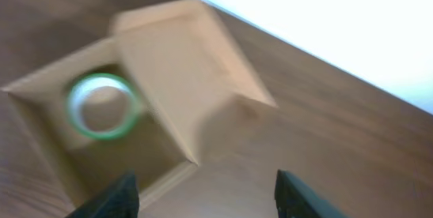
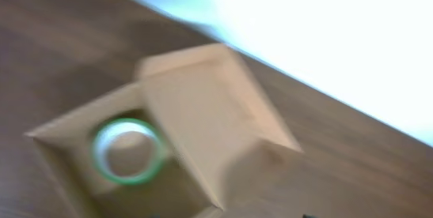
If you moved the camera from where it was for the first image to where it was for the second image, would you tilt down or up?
up
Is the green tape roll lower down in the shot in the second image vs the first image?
yes
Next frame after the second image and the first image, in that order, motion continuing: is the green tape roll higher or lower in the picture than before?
higher
